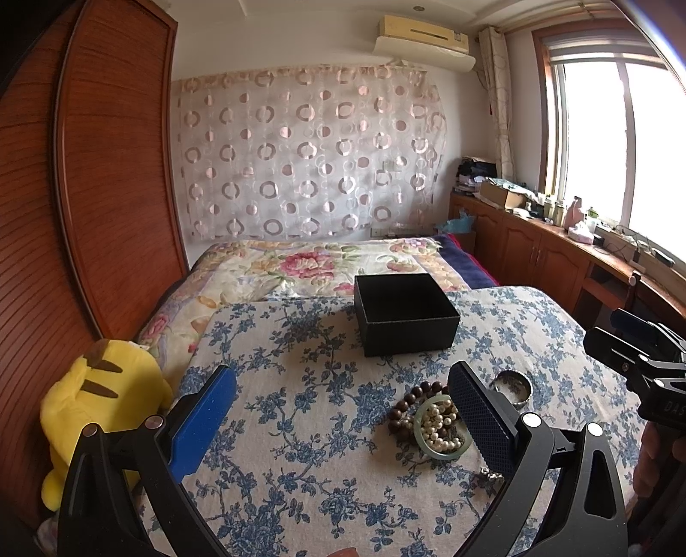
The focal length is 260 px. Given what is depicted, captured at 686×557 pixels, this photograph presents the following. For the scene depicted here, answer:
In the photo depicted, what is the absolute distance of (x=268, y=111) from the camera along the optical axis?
166.5 cm

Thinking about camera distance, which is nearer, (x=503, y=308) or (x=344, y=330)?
(x=344, y=330)

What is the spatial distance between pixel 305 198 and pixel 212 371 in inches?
77.44

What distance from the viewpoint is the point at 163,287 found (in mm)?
1019

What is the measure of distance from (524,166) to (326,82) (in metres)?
1.748

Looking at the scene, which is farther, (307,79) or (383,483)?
(307,79)

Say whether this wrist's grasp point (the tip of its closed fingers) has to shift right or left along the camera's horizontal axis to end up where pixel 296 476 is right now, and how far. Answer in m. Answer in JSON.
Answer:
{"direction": "left", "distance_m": 0.043}

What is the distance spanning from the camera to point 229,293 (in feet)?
3.271

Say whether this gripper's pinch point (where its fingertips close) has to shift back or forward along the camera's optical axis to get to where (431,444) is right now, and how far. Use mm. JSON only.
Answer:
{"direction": "forward", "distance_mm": 83}

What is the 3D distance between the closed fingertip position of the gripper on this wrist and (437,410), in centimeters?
16.1

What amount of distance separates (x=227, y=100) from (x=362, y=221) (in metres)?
1.579

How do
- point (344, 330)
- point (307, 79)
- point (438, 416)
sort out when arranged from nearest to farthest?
1. point (438, 416)
2. point (344, 330)
3. point (307, 79)

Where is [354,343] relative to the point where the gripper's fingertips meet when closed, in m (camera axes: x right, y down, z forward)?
(0.017, 0.039, 0.239)

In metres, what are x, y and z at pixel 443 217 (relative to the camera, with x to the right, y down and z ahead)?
(0.942, -0.695, 2.283)

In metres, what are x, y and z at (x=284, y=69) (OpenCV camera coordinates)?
(-0.464, -1.769, 1.501)

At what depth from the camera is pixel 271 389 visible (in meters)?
0.294

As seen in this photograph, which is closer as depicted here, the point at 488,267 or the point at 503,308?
the point at 503,308

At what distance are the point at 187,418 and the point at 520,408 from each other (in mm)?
338

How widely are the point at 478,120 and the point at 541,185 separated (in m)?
0.886

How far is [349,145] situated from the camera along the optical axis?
6.232 ft

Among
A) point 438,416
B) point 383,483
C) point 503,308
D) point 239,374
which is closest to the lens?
point 383,483

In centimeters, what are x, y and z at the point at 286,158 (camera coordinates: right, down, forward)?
(-44.8, -106.4, 188.4)

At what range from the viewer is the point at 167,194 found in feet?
3.345

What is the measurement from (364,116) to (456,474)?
7.377ft

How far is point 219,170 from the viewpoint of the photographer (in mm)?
1829

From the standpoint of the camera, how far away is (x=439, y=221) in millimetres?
2298

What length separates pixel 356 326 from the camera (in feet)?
1.319
